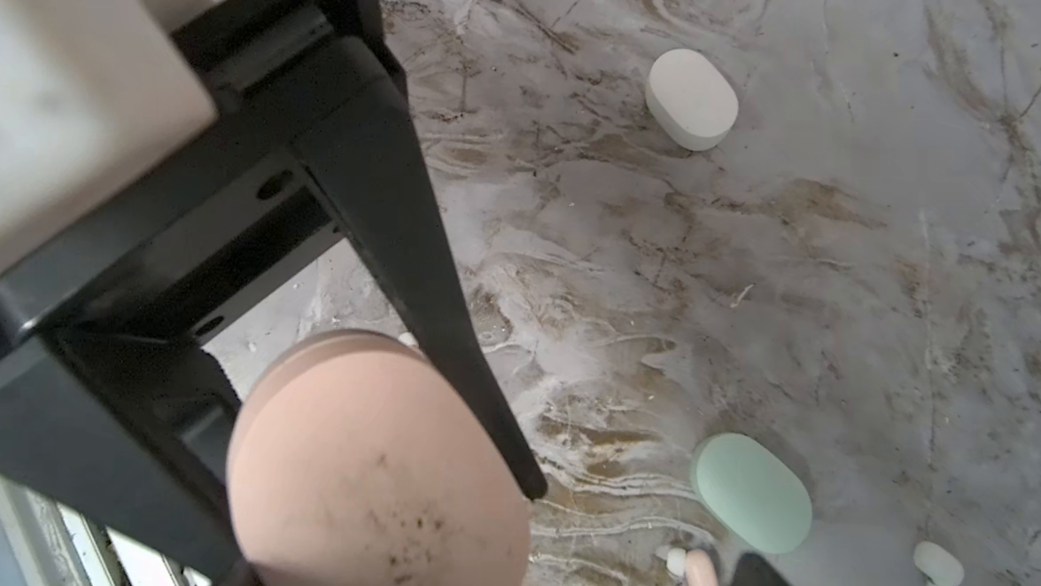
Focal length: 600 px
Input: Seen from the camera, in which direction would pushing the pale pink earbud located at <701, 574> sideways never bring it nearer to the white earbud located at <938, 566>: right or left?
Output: Left
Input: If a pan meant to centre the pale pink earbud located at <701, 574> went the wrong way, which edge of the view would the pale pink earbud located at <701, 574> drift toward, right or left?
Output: Right
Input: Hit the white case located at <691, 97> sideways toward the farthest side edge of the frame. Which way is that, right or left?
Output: Left
